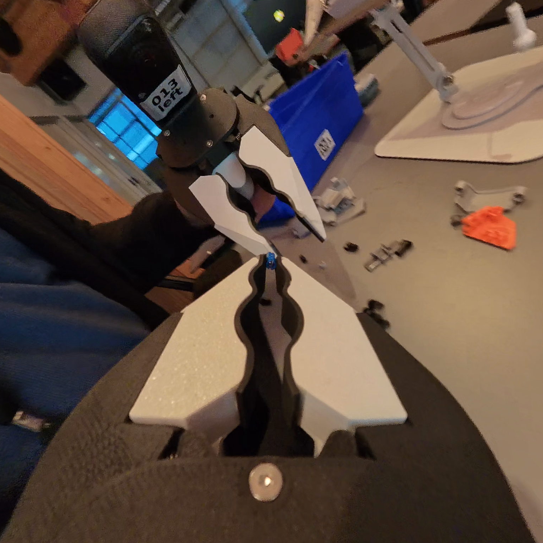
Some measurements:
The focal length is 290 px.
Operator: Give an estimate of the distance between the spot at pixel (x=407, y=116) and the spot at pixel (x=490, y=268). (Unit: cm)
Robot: about 30.5 cm
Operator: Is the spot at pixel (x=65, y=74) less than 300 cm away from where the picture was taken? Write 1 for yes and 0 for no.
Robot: 0
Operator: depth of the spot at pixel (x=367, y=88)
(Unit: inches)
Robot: about 21.4 in
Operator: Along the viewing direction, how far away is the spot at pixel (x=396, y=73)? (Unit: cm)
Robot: about 56.2 cm
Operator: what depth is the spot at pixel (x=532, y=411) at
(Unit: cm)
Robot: about 14.3 cm
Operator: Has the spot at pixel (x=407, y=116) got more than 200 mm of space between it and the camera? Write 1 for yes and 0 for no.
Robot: 1
